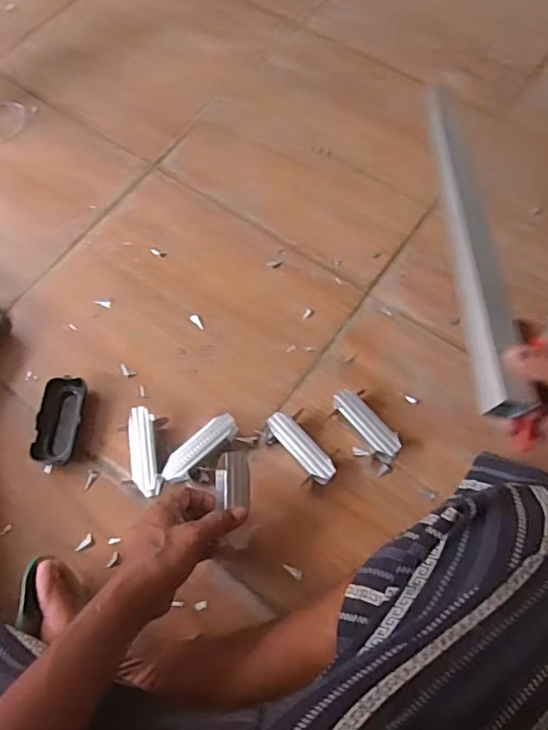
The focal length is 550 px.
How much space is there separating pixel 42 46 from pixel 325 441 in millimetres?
891

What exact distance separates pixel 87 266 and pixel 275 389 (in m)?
0.33

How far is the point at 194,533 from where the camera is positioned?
52.2 centimetres

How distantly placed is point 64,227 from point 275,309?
0.35 meters

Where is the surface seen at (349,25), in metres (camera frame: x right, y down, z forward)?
(0.137, -0.618, 0.997)

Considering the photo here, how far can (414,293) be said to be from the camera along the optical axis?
76.7 cm

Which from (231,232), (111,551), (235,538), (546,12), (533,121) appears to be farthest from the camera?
(546,12)

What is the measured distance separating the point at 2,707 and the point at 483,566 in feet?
1.28

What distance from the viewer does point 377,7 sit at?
3.357 feet

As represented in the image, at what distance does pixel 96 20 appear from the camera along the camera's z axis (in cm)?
101.9

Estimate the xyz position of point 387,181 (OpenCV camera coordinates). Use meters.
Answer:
(0.171, -0.277, 0.827)

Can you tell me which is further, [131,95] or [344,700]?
[131,95]

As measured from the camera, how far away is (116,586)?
0.48 m

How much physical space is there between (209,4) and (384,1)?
328 mm

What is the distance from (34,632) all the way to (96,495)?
175mm

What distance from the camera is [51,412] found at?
0.69 meters

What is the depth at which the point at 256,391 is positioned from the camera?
712 millimetres

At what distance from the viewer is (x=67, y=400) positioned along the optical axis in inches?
27.62

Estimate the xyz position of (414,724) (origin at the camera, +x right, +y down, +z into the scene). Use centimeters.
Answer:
(10.8, 27.6, 42.1)

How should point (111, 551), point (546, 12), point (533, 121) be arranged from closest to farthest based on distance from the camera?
point (111, 551), point (533, 121), point (546, 12)

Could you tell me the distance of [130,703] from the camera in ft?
1.63

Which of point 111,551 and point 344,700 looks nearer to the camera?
point 344,700

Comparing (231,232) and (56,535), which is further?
(231,232)
